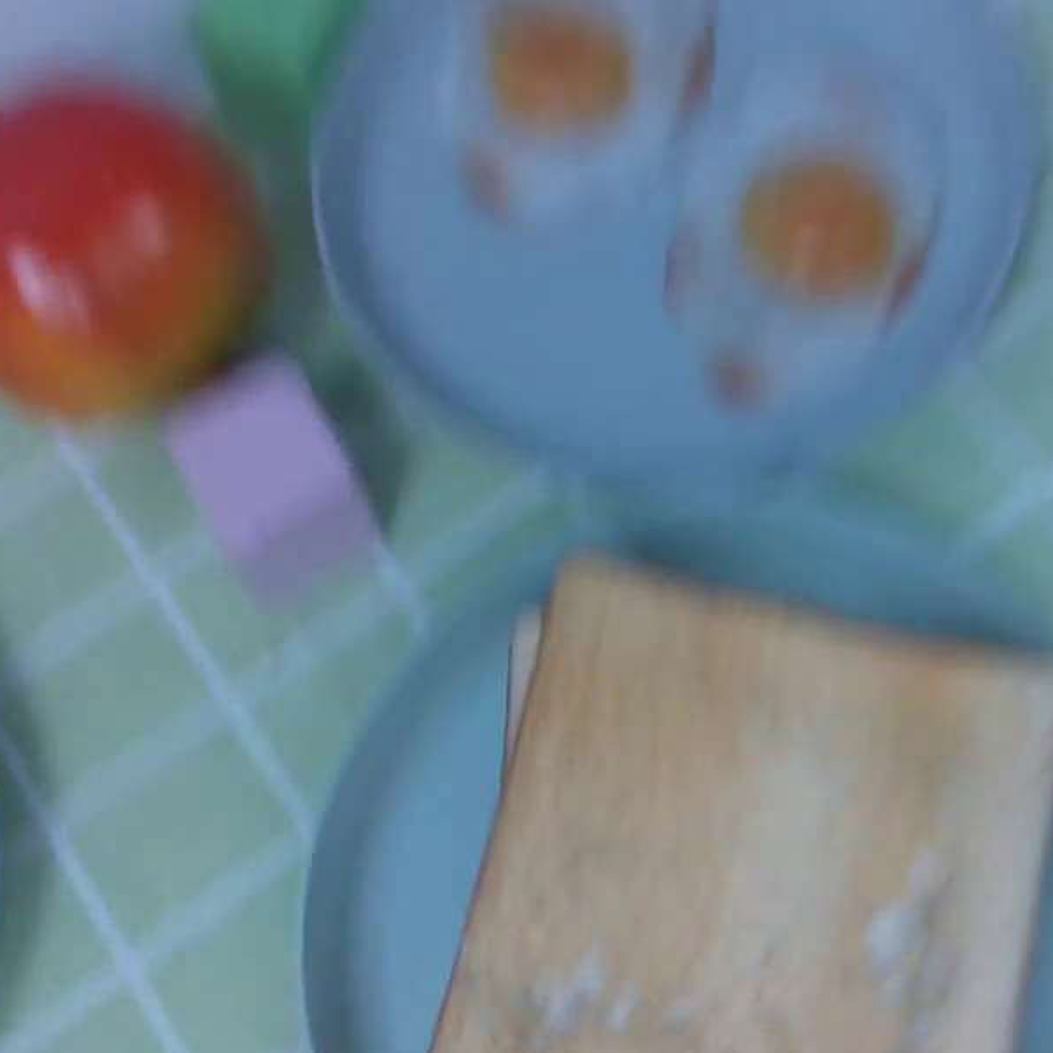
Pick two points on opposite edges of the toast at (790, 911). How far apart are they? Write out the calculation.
Physical size: about 12.2 cm
Endpoints: (489, 846), (1025, 963)
Apparent size = sqrt((1025 - 489)^2 + (963 - 846)^2) = 549 px
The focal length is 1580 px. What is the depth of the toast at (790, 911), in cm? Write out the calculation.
Depth = focal length * physical size / apparent size = 1580 * 12.2 / 549 = 35.1 cm
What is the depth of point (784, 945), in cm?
34.7
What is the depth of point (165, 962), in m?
0.394
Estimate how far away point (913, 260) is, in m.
0.494
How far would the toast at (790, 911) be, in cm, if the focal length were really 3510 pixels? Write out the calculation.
Depth = focal length * physical size / apparent size = 3510 * 12.2 / 549 = 78.0 cm
